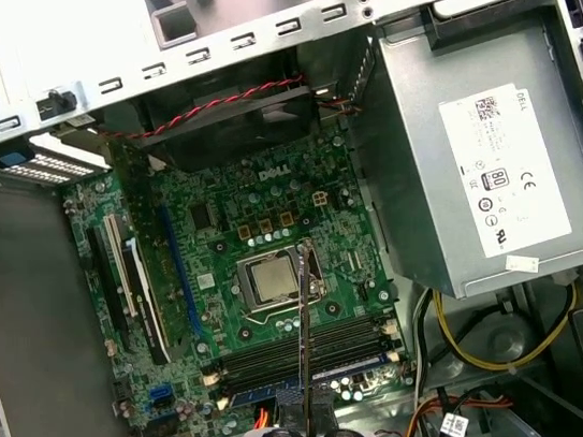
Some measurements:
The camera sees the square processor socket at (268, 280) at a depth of 35 centimetres.
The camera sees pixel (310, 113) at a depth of 27 centimetres.
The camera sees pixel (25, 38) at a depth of 38 centimetres.
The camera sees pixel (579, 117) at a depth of 21 centimetres.
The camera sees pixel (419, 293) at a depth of 35 centimetres.
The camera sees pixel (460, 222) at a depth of 21 centimetres.
